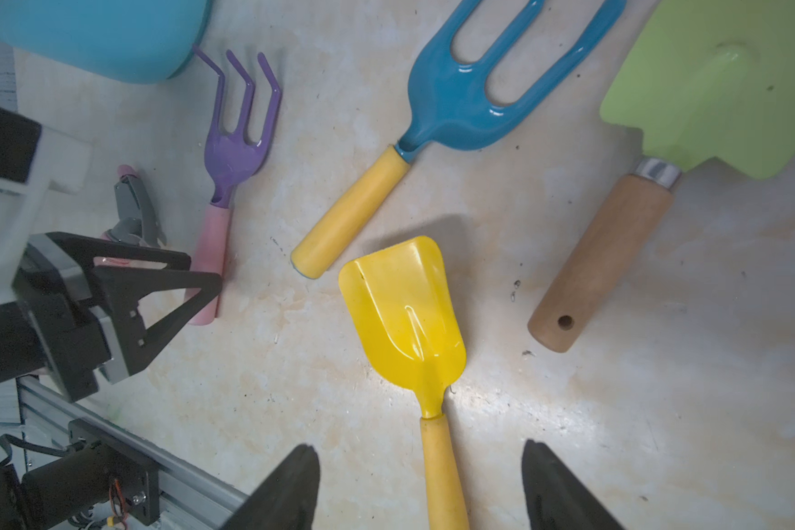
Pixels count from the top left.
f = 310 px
Q1. If a cloth were dragged sideways across the view toward the left, which would be the final one it met, the shovel or the trowel?
A1. the shovel

Q2. Compared with the shovel, does the trowel have more room between it and the photo's bottom edge?
A2. yes

Q3. If the image is rotated 180 degrees, which side of the shovel does the trowel end up on: right or left?
A3. left

Q4. If a printer prints this photo starting from its top edge, which of the trowel or the shovel gets printed first?
A4. the trowel

Q5. If the lens is focused on the shovel, should I tell the photographer to turn the focus farther or nearer to sharpen the trowel?
A5. nearer

Q6. If a second camera were placed far out along the first camera's view direction, facing back at it, which object would it see as closer, the trowel or the shovel?
A6. the shovel

